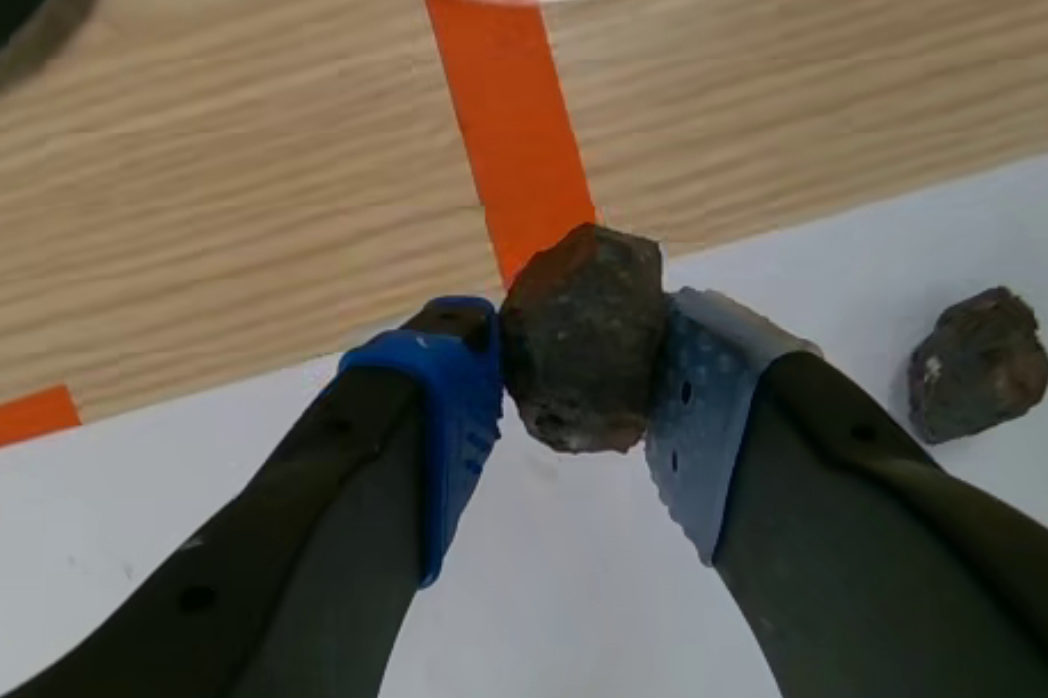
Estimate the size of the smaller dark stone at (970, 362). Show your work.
Physical size ≈ 2.3 cm
Edge pixels: (948, 307), (996, 426)
Apparent size = √((996 − 948)² + (426 − 307)²) = 128 px
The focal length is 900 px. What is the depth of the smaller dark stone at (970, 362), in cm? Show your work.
Depth = focal length × physical size ÷ apparent size = 900 × 2.3 ÷ 128 = 16.2 cm
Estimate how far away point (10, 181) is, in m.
0.16
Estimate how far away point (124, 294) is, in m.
0.16
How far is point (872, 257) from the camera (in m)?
0.17
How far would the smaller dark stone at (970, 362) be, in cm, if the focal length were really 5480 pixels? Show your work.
Depth = focal length × physical size ÷ apparent size = 5480 × 2.3 ÷ 128 = 98.5 cm
